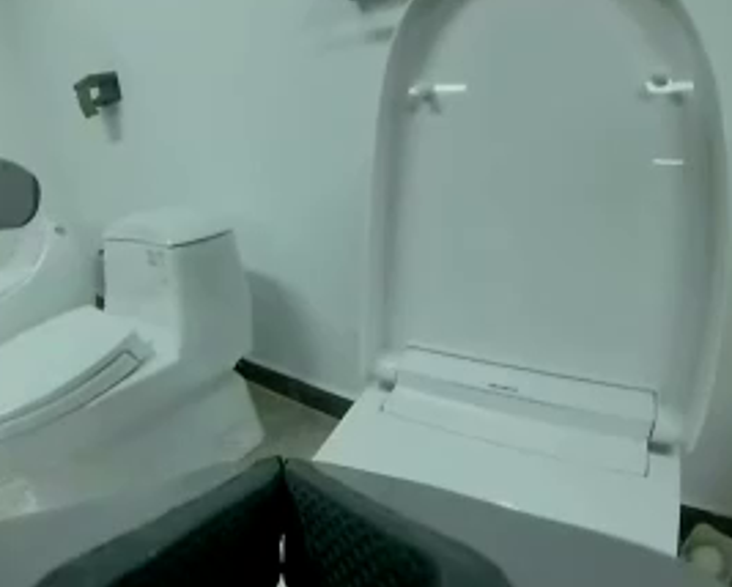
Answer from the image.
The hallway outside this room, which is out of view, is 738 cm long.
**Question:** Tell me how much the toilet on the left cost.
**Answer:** I can't tell its price from the photo.

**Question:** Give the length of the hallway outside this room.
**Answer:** The hallway is 738 cm long.

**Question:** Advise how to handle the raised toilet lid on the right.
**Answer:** Hold it by its edge and lower it slowly so that it doesn't slam.

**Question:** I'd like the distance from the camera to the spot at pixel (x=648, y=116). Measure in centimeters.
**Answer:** Its depth is about 34.6 centimetres.

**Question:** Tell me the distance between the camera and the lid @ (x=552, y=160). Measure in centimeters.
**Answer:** Its depth is about 40.2 centimetres.

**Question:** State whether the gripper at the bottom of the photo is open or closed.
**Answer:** The gripper looks closed, with its dark fingers meeting at their tips.

